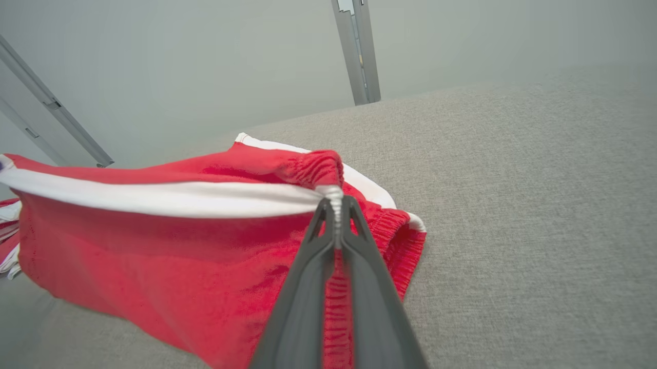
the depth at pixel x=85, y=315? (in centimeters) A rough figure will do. Around 22 centimeters.
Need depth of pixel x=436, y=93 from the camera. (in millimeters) The camera is 366 millimeters from pixel x=436, y=93.
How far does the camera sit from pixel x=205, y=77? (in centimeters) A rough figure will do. About 71 centimeters.
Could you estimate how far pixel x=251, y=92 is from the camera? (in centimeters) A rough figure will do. About 72 centimeters.
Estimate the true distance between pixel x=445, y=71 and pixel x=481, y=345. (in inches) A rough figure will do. It's about 25 inches.
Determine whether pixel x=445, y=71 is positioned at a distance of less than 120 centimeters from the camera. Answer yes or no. yes
